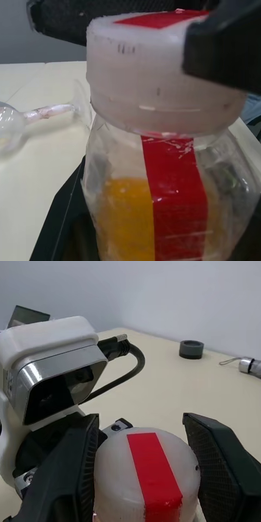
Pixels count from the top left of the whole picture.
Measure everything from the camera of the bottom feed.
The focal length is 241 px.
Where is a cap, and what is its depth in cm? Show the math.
Location: (144, 481)
Endpoints: (95, 485), (198, 485)
Span in pixels = 198 − 95 = 103 px
True span ≈ 3.4 cm
Depth = focal length × true span / span in pixels = 241 × 3.4 / 103 = 8.0 cm
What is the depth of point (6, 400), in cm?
12.2
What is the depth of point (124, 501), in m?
0.072
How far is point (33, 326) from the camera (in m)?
0.107
